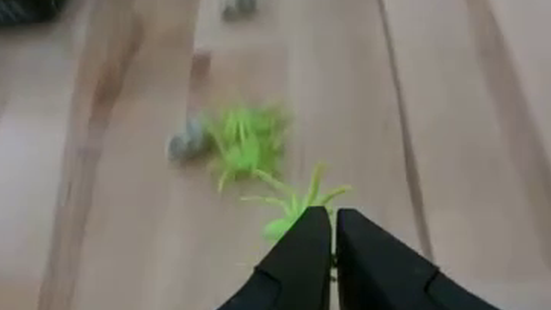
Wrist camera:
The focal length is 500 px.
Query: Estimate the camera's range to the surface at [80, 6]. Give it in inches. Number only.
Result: 10.2
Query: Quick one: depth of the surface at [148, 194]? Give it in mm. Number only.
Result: 185
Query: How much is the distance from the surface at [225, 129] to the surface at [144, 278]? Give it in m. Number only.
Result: 0.061
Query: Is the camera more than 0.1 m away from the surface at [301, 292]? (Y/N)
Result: N
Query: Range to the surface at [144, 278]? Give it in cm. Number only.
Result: 16.7
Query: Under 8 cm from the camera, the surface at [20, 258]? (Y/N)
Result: N
